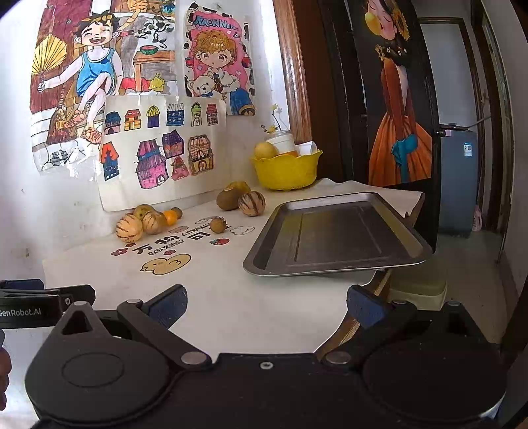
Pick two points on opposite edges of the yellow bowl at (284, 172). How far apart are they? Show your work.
Actual size ≈ 16.5 cm
Opposite edges: (257, 174), (317, 169)
Size in pixels = √((317 - 257)² + (174 - 169)²) = 60 px
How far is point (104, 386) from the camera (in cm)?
3.8
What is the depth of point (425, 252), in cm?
21.7
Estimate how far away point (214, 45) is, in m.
0.56
